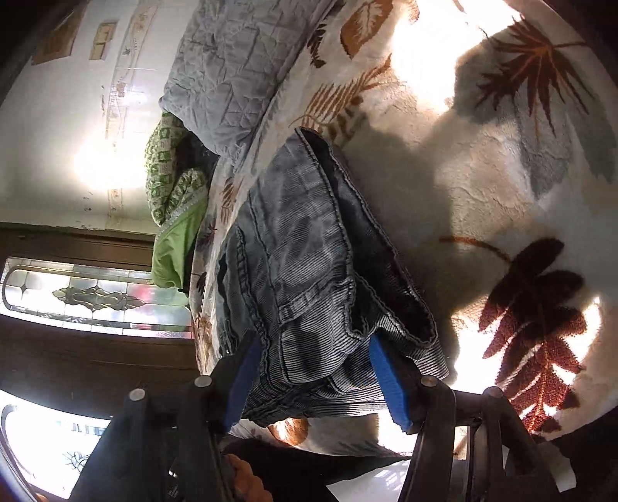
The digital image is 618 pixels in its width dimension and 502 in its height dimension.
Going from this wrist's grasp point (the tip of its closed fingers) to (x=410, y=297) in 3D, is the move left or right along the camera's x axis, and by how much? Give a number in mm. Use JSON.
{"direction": "right", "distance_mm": 44}

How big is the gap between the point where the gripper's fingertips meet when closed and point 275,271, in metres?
0.053

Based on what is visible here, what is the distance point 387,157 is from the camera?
0.146m

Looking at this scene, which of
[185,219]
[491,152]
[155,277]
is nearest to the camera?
[491,152]

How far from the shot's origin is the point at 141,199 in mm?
1009

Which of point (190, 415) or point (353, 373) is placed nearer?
point (190, 415)

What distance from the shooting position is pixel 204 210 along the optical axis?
65.9 cm

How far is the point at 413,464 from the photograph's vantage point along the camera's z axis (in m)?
0.044

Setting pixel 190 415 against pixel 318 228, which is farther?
pixel 318 228

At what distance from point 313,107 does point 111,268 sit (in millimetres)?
1286

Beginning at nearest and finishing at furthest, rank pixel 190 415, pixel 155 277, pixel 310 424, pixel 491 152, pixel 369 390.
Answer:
pixel 190 415
pixel 491 152
pixel 369 390
pixel 310 424
pixel 155 277

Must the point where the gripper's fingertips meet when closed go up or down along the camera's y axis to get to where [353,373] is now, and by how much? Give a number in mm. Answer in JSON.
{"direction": "down", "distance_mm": 20}

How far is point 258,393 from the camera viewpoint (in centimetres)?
14.5

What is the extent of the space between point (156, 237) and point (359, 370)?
771mm

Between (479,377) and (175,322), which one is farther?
(175,322)

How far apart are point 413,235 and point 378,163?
6.4 cm

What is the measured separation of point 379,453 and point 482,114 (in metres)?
0.255

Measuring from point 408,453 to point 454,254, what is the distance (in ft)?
0.461

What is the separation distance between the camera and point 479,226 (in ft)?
0.306

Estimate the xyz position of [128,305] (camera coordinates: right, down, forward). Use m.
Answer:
(-0.933, 0.167, 0.918)

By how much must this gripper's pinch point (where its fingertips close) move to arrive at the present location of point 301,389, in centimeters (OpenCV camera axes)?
(-0.9, 3.8, 0.9)

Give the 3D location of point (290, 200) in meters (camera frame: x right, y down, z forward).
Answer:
(-0.016, -0.050, 0.160)

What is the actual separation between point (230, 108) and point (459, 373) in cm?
53.3

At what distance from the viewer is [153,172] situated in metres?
0.570

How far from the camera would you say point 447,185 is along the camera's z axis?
4.26 inches

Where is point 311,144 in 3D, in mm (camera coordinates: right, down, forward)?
(-2, -97, 161)

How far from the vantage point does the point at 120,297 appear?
906 mm
